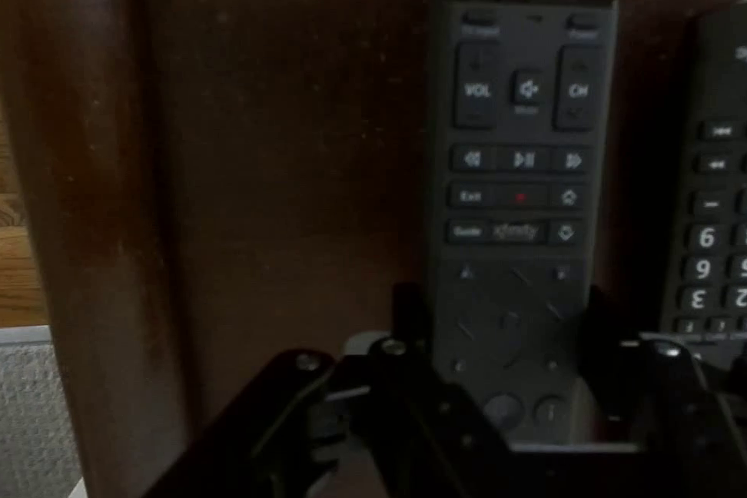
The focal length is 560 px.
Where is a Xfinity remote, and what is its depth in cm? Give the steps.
Location: (520, 36)
Endpoints: (426, 205), (595, 213)
Apparent span = sqrt((595 - 426)^2 + (213 - 205)^2) = 169 px
Actual span: about 4.4 cm
Depth = focal length * actual span / apparent span = 560 * 4.4 / 169 = 14.6 cm
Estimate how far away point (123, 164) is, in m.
0.18
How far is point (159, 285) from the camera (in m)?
0.19
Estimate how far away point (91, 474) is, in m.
0.20
